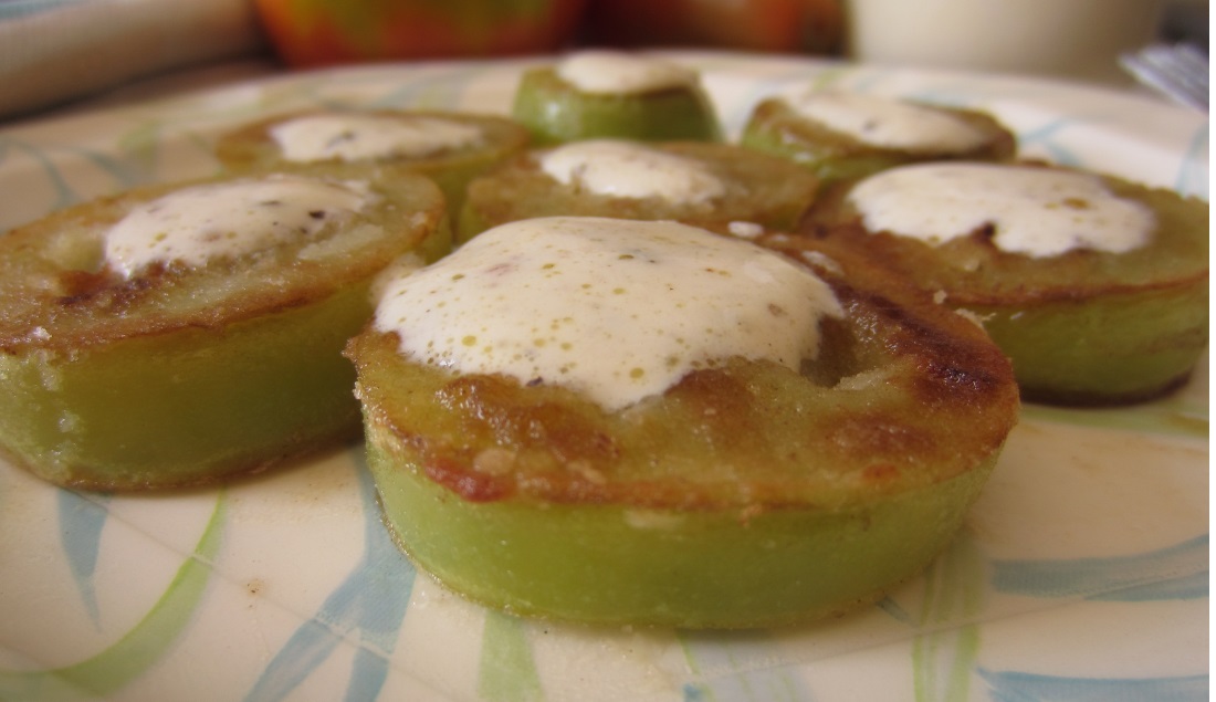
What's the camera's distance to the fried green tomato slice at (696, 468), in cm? 11 centimeters
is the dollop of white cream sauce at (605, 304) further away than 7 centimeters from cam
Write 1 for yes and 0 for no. 1
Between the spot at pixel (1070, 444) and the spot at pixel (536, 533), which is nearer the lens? the spot at pixel (536, 533)
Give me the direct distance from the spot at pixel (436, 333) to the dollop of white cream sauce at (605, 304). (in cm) 2 centimeters
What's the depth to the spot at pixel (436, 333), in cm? 13 centimeters
